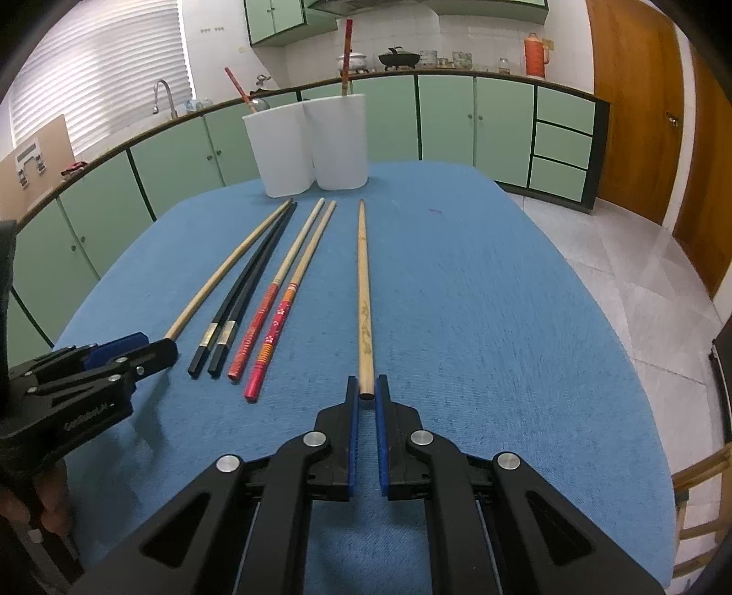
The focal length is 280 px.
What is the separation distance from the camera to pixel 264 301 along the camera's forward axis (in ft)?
0.598

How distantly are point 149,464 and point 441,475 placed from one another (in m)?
0.151

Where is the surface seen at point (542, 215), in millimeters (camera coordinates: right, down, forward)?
(992, -539, 1294)

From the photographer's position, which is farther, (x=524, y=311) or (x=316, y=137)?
(x=316, y=137)

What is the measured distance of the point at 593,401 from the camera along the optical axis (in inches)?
4.17

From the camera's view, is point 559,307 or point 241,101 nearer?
point 559,307

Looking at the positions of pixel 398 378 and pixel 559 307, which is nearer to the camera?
pixel 398 378

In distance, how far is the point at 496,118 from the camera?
48.78 inches

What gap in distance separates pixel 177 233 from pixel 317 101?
260 millimetres

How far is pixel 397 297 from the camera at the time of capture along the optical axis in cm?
17.8

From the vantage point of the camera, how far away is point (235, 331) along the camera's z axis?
0.554 ft

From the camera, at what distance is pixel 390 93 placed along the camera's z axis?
1418mm

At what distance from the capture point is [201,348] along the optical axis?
0.156m

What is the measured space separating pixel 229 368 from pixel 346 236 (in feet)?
0.492

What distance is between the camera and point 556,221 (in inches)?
49.22

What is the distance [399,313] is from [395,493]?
11.5 centimetres

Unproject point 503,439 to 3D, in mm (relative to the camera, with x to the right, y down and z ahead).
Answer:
(61, 57, 104)

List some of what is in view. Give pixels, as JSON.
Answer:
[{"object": "orange flask", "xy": [535, 55]}]
